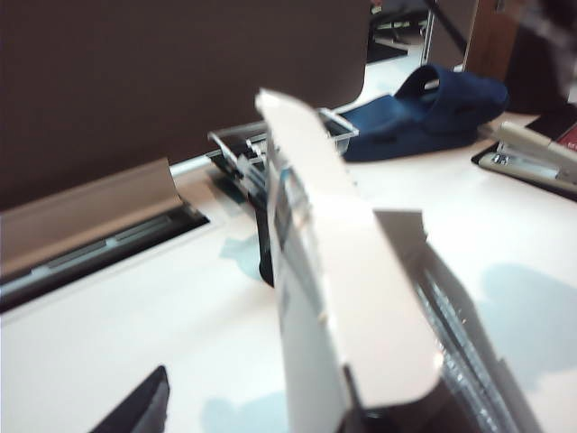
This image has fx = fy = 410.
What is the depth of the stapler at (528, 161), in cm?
54.1
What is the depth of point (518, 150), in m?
0.58
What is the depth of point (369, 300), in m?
0.08
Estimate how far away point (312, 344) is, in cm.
8.7
